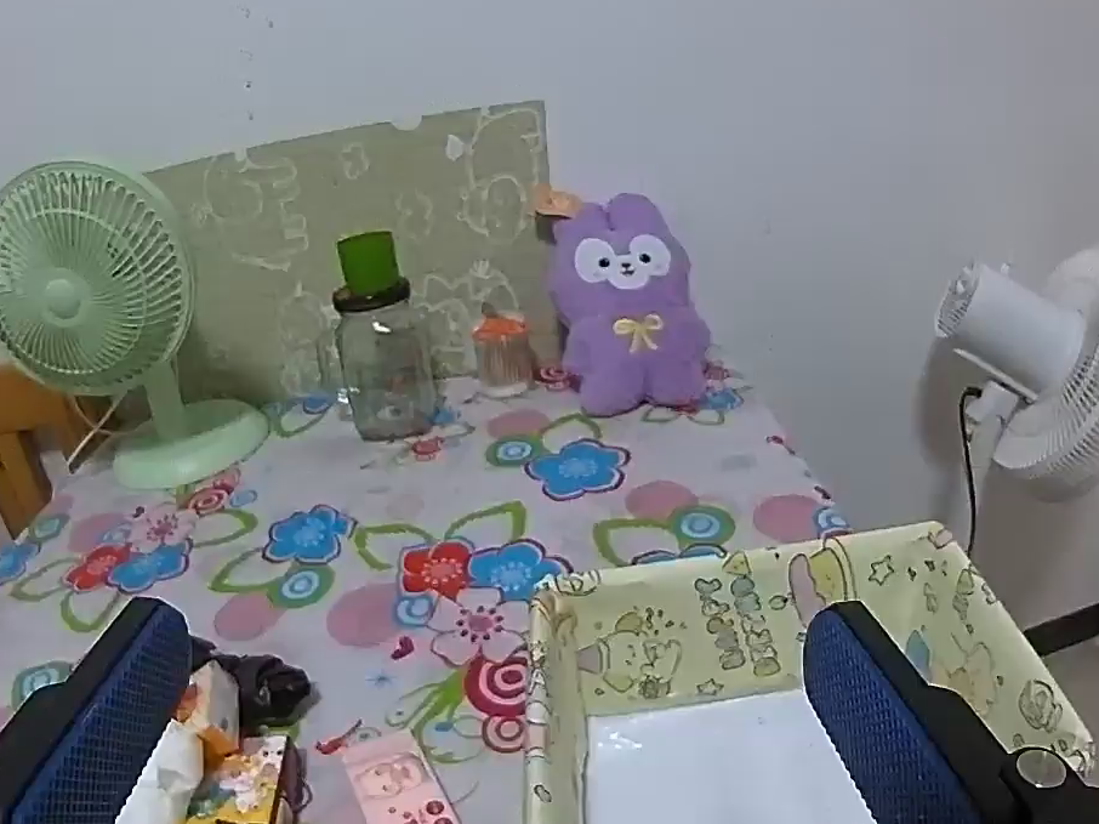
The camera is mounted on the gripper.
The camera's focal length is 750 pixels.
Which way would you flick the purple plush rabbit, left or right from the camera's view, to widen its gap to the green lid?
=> Right
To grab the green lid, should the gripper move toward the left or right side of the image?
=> Left
